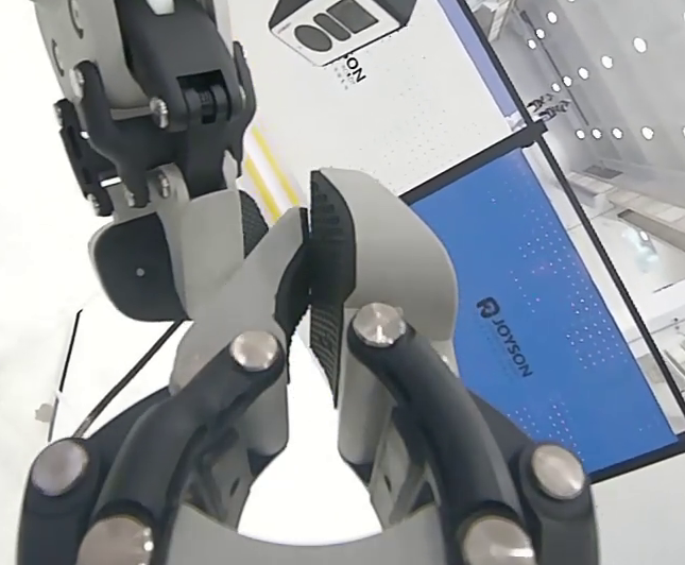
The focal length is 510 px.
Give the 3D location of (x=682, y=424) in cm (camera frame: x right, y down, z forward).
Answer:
(107.2, 44.8, 177.0)

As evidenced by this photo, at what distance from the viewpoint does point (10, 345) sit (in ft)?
1.056

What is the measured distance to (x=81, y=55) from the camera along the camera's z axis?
134mm

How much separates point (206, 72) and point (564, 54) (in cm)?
604.1

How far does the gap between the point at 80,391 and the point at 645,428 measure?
1.829 m

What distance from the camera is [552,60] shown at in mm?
5209

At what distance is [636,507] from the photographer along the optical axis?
2.028 m

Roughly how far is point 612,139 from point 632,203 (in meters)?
0.824

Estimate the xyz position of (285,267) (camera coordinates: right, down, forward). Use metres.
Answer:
(-0.012, -0.003, 0.106)

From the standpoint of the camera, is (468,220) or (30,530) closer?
(30,530)

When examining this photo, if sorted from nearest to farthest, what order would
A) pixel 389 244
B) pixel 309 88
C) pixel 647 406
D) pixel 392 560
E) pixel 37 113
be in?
pixel 392 560 → pixel 389 244 → pixel 37 113 → pixel 309 88 → pixel 647 406

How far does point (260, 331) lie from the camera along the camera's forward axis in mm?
87

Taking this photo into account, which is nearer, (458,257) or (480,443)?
(480,443)

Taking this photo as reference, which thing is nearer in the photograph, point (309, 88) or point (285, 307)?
point (285, 307)

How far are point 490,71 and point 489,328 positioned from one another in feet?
2.577

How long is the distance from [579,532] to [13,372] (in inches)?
13.19

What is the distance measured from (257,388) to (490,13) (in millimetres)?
5600

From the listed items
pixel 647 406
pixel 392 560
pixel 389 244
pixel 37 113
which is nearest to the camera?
pixel 392 560

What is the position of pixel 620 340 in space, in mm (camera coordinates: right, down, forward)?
(844, 178, 1670)

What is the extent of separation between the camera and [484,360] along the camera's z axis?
5.683 feet

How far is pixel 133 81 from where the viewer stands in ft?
0.429

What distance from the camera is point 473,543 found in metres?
0.066

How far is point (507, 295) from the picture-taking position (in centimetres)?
165.1
